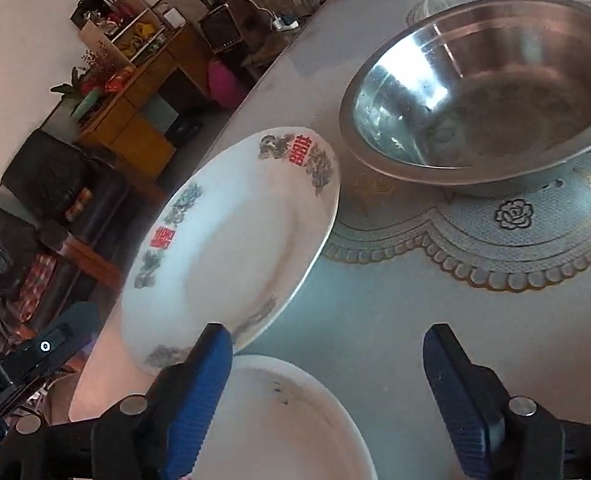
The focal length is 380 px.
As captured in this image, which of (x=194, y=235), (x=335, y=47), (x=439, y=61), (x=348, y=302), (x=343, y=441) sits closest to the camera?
(x=343, y=441)

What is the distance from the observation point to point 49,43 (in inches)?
88.49

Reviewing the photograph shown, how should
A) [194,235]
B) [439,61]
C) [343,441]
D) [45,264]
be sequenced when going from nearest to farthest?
[343,441], [439,61], [194,235], [45,264]

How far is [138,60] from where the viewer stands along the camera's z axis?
255.3 cm

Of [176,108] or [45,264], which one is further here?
[176,108]

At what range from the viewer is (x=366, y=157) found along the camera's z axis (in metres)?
0.18

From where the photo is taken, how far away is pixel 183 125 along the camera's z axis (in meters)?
2.93

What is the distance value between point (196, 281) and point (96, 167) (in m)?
2.60

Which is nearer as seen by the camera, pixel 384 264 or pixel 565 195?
pixel 565 195

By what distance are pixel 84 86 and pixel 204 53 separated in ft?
3.18

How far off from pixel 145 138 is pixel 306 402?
2.69 metres

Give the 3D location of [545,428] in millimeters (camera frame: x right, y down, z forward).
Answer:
(52, 41, 61)

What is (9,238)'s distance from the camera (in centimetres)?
208.4

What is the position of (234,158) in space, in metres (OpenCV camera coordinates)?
(-0.051, -0.067, 0.309)

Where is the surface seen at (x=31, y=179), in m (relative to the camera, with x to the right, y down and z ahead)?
(-1.870, -0.404, 2.193)

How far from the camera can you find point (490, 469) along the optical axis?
60 mm

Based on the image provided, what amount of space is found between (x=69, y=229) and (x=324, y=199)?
2502 mm

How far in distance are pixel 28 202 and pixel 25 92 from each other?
2.823ft

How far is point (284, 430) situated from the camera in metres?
0.17

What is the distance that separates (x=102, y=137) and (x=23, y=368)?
8.246ft

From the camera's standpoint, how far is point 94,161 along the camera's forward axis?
241.2cm

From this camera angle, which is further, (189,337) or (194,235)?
(194,235)

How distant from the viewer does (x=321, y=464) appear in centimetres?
15.0
